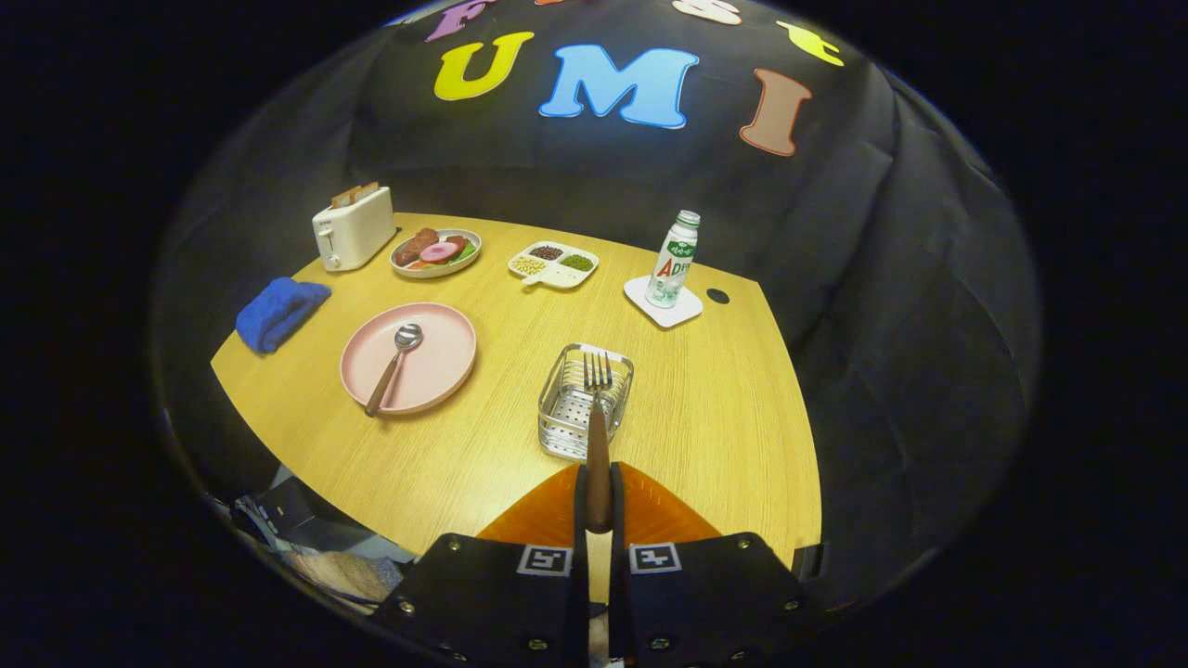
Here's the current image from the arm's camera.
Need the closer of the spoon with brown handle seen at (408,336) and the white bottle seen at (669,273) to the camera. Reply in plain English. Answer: The spoon with brown handle is the nearer one.
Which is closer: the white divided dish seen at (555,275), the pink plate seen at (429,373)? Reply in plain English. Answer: The pink plate is nearer.
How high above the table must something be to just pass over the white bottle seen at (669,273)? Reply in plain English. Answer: It reaches 8.4 inches.
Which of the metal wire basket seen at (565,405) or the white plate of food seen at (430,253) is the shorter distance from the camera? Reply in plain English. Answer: The metal wire basket is nearer.
